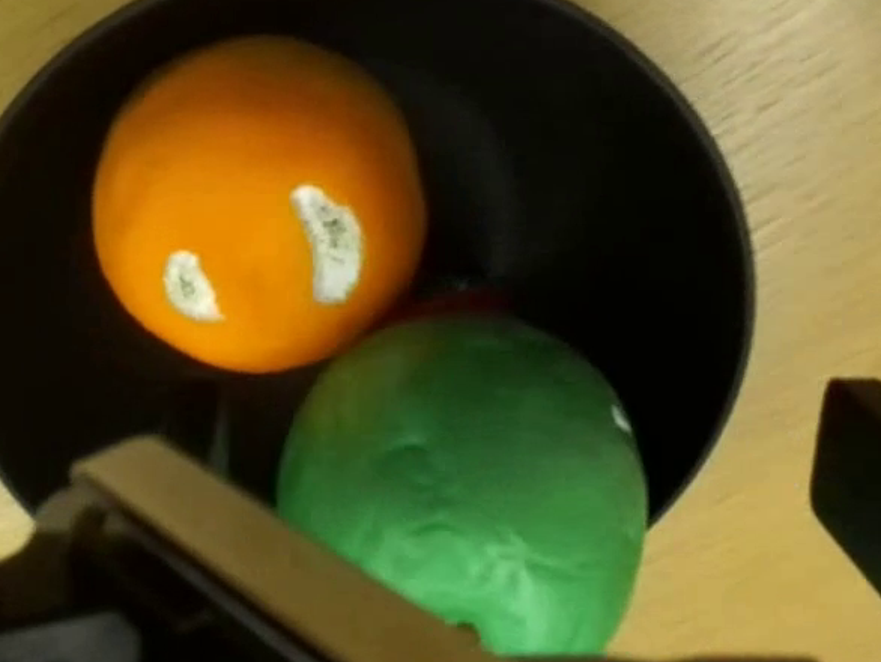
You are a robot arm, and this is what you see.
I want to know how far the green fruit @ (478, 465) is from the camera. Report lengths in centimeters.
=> roughly 20.2 cm
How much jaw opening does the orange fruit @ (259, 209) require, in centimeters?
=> roughly 7.0 cm
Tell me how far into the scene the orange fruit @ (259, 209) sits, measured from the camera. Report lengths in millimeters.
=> roughly 213 mm
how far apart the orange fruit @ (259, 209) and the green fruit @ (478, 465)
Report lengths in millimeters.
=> roughly 63 mm
